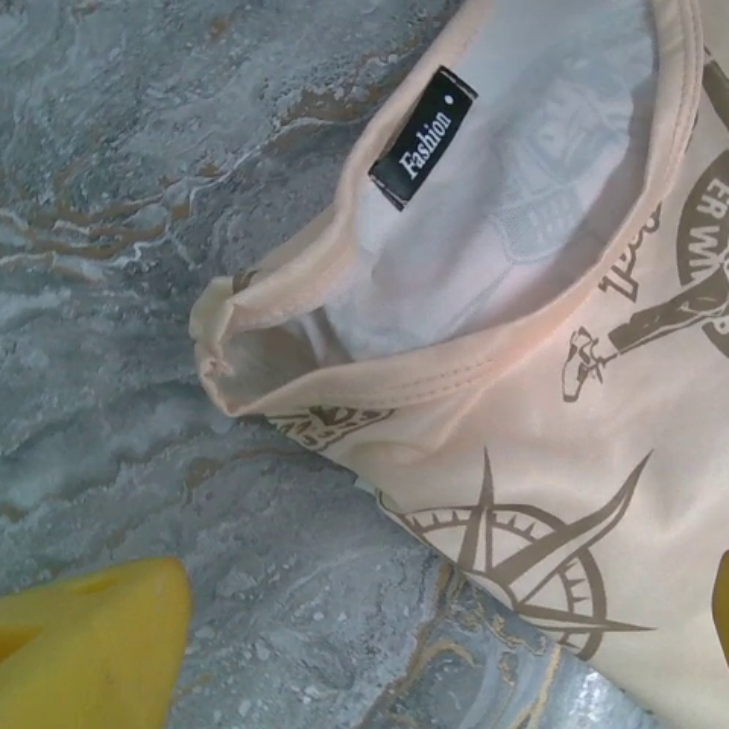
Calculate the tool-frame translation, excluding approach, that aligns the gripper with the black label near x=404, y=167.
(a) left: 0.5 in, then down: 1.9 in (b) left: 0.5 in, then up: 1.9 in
b

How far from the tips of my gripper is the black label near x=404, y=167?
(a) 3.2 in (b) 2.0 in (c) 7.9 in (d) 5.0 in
d

